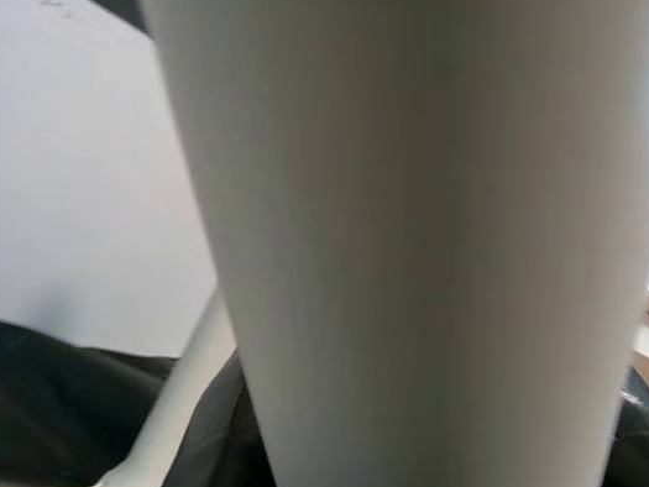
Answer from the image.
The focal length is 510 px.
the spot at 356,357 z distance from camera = 52 mm
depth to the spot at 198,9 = 44 mm
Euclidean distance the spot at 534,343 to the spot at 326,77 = 32 mm
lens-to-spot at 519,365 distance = 50 mm
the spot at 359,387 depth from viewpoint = 54 mm
